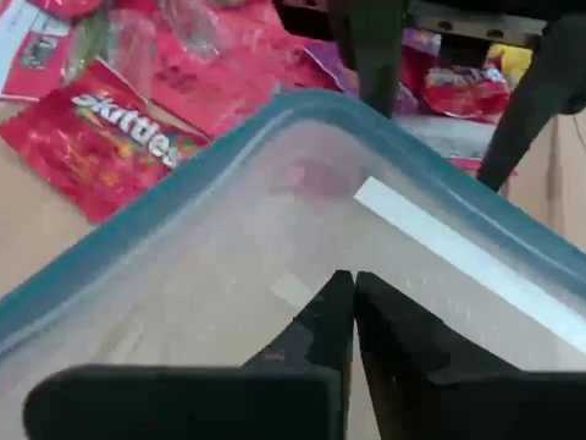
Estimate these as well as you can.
the red packet at x=97, y=135 camera range: 19.5 centimeters
depth at the spot at x=166, y=72: 22.4 centimeters
farther from camera (the spot at x=205, y=313 vs the spot at x=4, y=32): The spot at x=4, y=32
